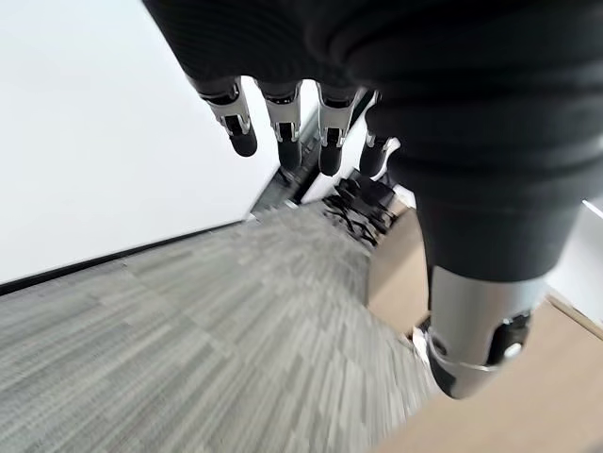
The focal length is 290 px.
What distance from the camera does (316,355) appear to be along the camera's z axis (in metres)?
1.38

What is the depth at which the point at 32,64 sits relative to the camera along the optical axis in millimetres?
518

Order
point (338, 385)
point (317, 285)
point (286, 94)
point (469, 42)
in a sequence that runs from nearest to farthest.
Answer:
1. point (469, 42)
2. point (286, 94)
3. point (338, 385)
4. point (317, 285)

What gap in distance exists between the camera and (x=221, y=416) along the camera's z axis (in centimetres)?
86.2

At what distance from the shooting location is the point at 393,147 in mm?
153

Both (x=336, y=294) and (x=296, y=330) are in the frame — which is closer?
(x=296, y=330)

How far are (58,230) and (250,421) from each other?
0.79m

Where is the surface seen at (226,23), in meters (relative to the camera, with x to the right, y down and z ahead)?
(-0.019, -0.050, 0.066)

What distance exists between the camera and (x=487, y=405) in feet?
2.30

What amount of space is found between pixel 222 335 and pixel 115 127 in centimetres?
76.9

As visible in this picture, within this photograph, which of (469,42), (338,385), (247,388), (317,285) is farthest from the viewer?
(317,285)

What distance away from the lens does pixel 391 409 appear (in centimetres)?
139.2

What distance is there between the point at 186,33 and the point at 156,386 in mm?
960

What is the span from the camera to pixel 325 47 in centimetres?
6.1

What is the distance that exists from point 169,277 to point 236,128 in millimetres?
1192

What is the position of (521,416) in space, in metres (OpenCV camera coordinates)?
(0.446, 0.362, 0.611)

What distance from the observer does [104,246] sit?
1030mm

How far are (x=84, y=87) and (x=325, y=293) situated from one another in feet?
5.35

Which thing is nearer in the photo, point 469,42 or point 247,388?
point 469,42

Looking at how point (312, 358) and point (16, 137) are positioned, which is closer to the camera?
point (16, 137)

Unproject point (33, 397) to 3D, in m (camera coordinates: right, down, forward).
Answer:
(-0.607, 0.338, 0.631)

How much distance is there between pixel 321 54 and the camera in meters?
0.06

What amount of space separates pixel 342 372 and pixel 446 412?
643 millimetres
